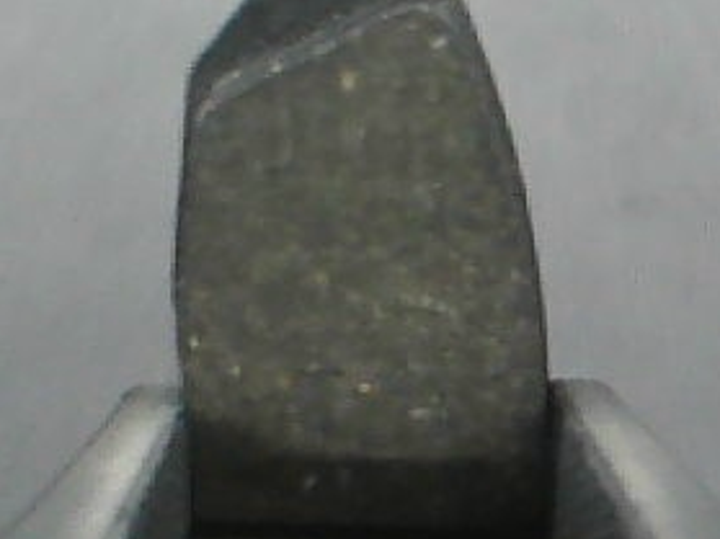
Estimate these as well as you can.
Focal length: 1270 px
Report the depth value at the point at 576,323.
42.5 centimetres

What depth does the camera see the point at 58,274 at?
45.8 centimetres

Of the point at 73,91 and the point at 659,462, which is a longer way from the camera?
the point at 73,91

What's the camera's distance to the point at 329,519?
13.2 centimetres

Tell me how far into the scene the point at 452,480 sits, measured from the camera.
13.0 centimetres

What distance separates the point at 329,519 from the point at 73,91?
43.6 centimetres

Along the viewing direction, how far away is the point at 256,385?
13.0 centimetres

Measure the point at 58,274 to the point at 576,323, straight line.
18.3 centimetres

